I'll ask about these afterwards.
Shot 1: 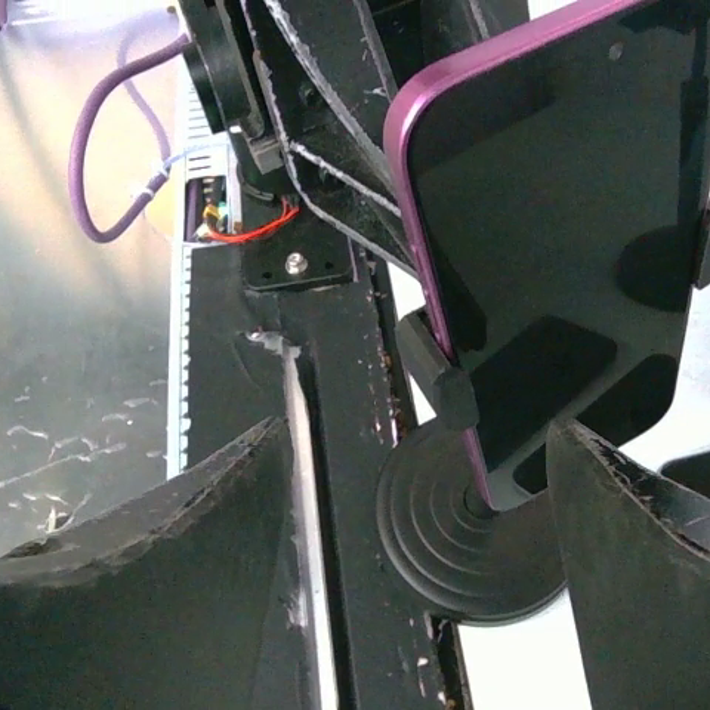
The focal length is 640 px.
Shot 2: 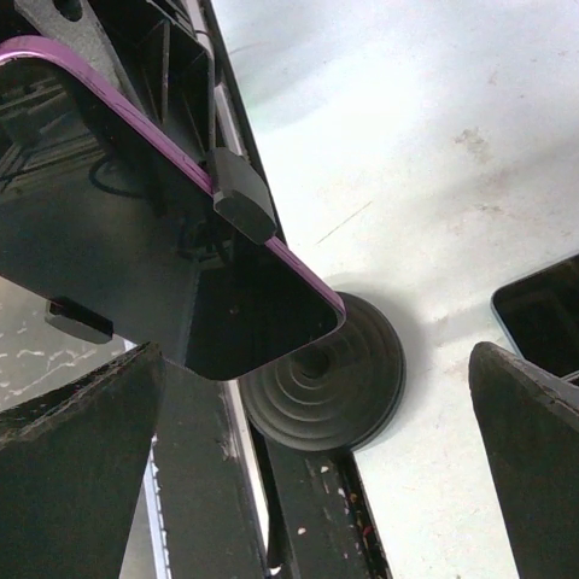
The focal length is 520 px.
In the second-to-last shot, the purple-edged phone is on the right.
